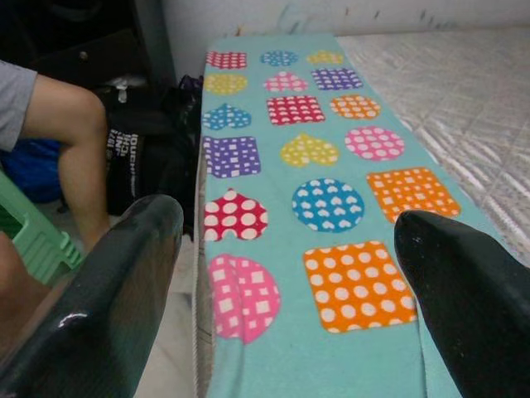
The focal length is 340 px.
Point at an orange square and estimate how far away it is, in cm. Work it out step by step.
Position in the image: (409, 188)
Edge pixels: (376, 198), (447, 191)
Apparent size = √((447 − 376)² + (198 − 191)²) = 71 px
Actual size ≈ 13.7 cm
Distance = focal length × actual size ÷ apparent size = 340 × 13.7 ÷ 71 = 65.6 cm
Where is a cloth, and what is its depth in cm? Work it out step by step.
Position in the image: (17, 80)
Edge pixels: (18, 66), (18, 138)
Apparent size = 138 − 66 = 72 px
Actual size ≈ 15.4 cm
Distance = focal length × actual size ÷ apparent size = 340 × 15.4 ÷ 72 = 72.7 cm
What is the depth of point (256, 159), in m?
0.720
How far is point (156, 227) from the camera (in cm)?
7.9
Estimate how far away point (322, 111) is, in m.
0.863
